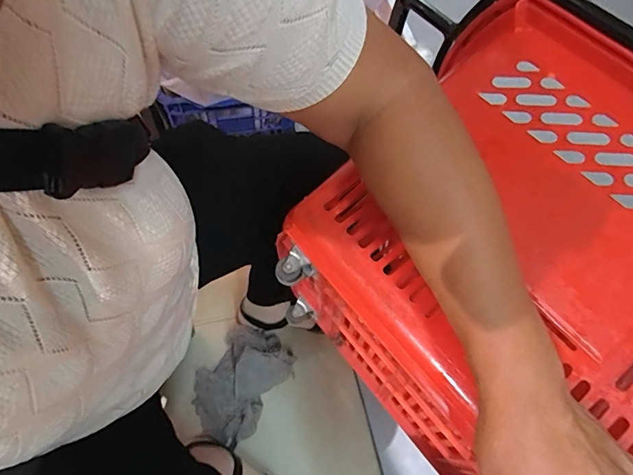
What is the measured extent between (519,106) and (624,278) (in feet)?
0.554

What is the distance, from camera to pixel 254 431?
30.29 inches

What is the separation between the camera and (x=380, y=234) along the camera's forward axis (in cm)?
34.4

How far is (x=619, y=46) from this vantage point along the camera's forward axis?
1.199ft

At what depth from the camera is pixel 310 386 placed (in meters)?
0.832

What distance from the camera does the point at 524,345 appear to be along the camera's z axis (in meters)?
0.257

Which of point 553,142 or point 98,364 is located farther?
point 553,142

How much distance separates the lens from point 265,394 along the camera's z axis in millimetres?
812

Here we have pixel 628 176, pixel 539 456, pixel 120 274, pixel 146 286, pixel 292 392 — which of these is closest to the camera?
pixel 539 456

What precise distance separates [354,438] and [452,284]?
625 millimetres

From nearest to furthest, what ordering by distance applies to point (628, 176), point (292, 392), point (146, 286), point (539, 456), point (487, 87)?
1. point (539, 456)
2. point (146, 286)
3. point (628, 176)
4. point (487, 87)
5. point (292, 392)

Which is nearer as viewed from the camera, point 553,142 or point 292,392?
point 553,142

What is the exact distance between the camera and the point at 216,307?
0.917 metres

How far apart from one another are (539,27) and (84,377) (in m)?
0.491

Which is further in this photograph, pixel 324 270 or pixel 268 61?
pixel 324 270

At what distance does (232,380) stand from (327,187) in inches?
22.39

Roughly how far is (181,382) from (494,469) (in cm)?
68.1

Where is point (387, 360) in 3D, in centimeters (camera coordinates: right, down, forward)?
(6.3, 10.9, 37.5)

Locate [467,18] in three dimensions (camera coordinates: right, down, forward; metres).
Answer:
(0.169, -0.246, 0.477)

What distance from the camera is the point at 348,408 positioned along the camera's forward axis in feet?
2.689

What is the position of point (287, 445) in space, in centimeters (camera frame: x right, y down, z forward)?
(-5.4, 38.2, 78.4)

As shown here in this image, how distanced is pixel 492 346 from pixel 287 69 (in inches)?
8.14

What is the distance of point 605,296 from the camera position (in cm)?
32.3
